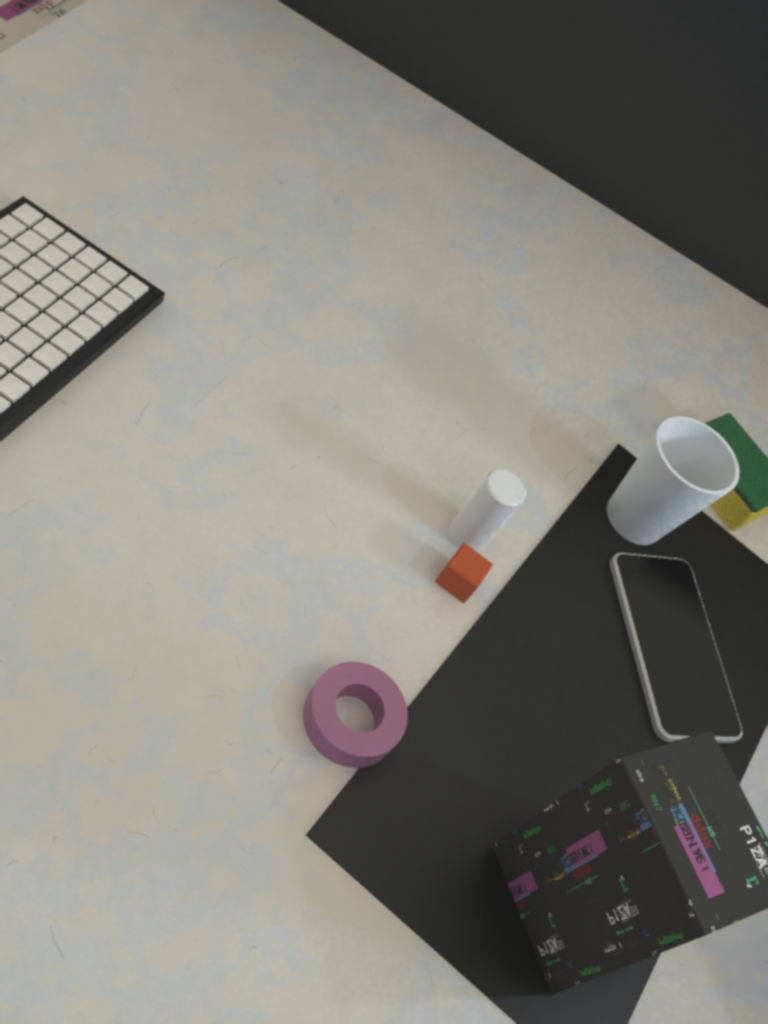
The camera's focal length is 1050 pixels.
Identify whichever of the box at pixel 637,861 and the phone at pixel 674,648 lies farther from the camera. the phone
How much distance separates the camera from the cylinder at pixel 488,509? 727 millimetres
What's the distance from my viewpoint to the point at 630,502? 807 millimetres
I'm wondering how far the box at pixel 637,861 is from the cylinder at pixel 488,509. 272 millimetres
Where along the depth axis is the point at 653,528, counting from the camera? 809 millimetres
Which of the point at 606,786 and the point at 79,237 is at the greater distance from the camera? the point at 79,237
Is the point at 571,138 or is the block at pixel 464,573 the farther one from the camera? the point at 571,138
